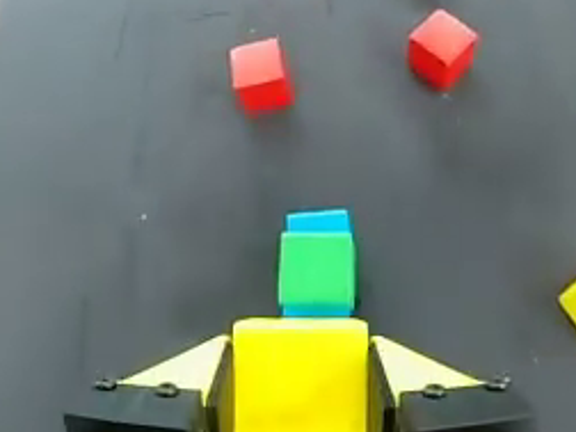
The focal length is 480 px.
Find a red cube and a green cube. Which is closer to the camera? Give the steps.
Red cube: pixel (442, 46), depth ≈ 26.3 cm
Green cube: pixel (318, 264), depth ≈ 19.6 cm
Comparison: 19.6 < 26.3
Closer: green cube
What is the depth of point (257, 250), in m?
0.264
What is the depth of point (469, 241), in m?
0.247
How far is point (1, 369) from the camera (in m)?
0.256
